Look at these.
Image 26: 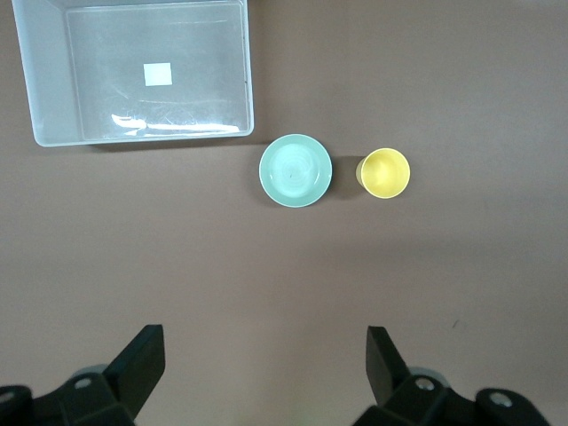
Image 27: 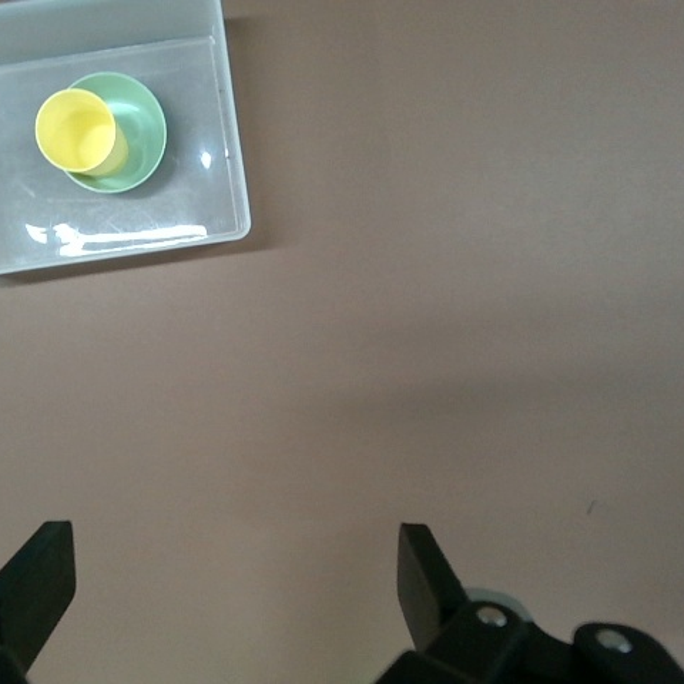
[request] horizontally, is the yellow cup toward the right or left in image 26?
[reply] right
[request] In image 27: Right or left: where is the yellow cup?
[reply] left
